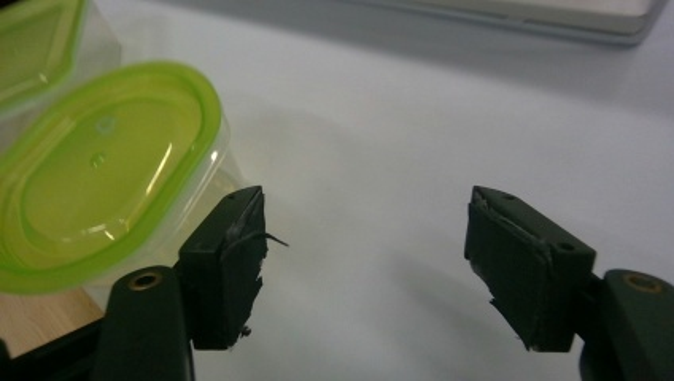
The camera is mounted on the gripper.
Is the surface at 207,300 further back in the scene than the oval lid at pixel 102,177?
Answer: No.
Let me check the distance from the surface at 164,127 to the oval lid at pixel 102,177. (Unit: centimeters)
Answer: 3.0
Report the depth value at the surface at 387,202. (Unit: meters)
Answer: 0.164
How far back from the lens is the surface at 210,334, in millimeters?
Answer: 70
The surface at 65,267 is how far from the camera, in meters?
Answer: 0.109
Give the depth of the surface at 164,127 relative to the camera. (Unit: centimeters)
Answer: 13.8
